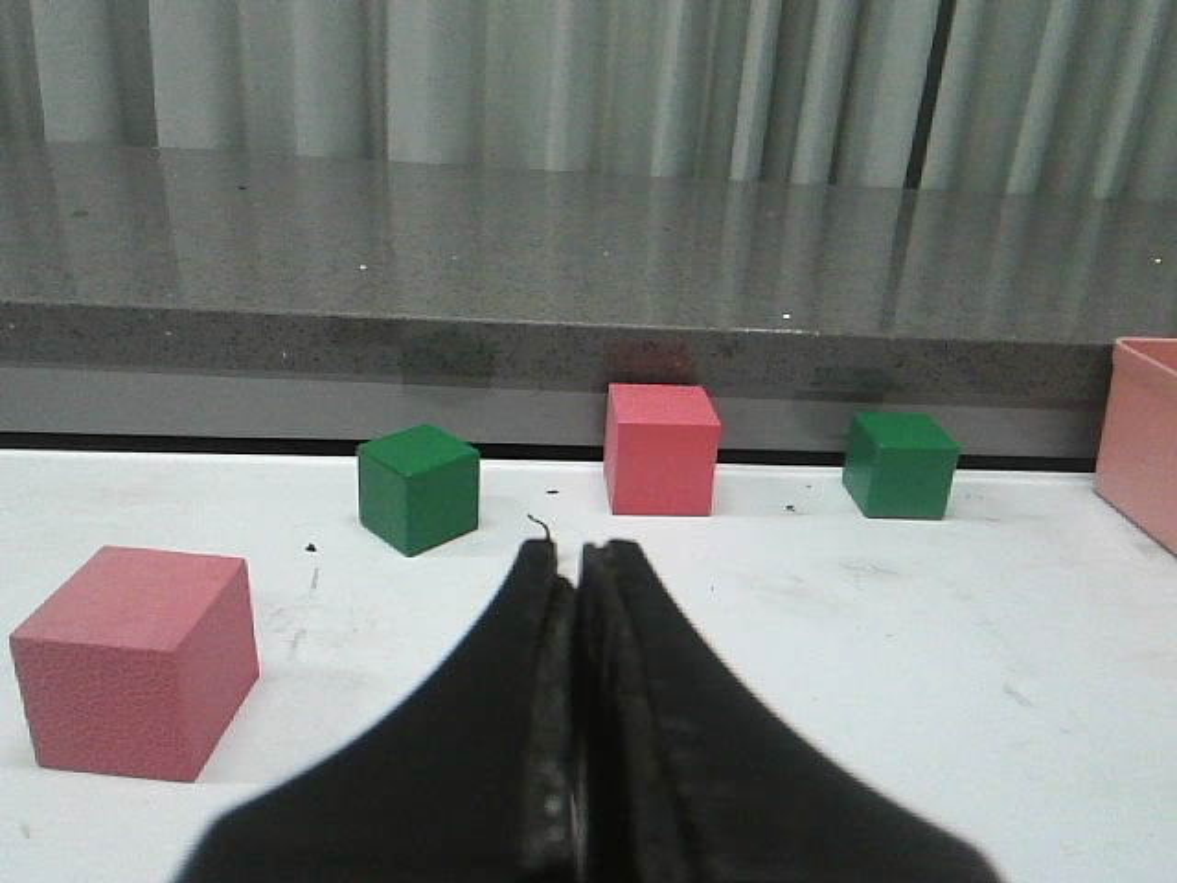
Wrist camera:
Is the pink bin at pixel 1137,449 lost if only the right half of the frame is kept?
no
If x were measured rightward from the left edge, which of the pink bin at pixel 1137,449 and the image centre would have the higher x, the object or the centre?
the object
